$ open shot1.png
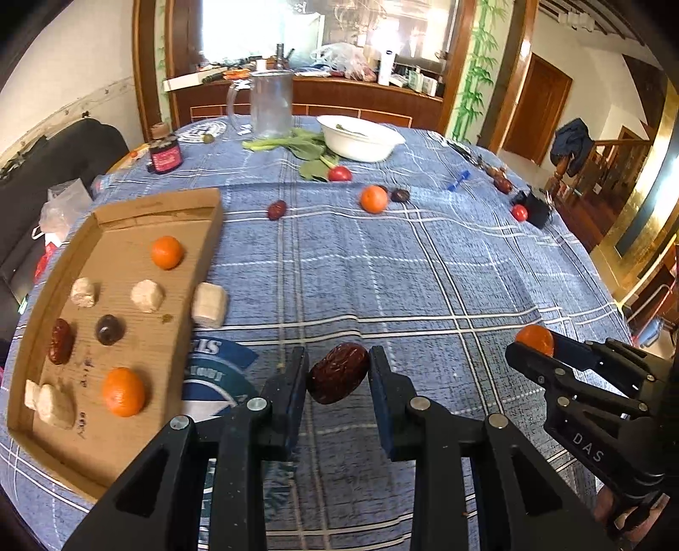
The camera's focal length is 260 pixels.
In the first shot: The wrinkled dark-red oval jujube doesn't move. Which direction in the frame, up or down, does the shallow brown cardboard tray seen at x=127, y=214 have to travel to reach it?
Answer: Down
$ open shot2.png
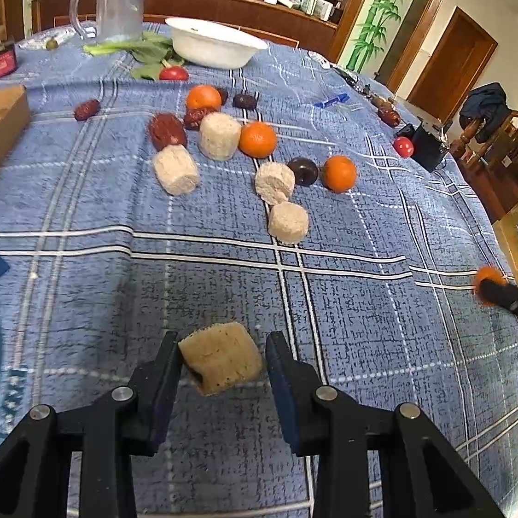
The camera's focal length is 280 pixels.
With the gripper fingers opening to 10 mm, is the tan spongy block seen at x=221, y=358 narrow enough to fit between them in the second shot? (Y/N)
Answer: N
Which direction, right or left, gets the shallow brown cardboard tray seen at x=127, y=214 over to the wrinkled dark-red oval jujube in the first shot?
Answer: Right
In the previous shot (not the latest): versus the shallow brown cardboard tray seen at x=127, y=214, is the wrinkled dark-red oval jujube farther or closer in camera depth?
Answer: Closer
